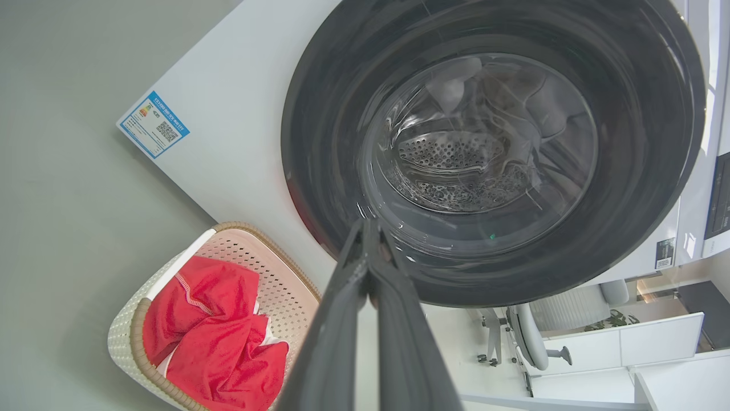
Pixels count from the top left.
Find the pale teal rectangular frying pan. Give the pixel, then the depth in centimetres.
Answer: There isn't a pale teal rectangular frying pan in this view.
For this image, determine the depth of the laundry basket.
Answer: The camera is separated from the laundry basket by 47.1 cm.
